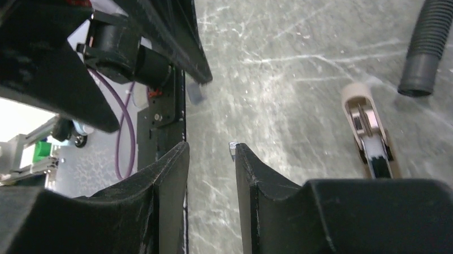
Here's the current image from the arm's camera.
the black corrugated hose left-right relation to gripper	Right
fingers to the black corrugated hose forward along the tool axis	12.2 cm
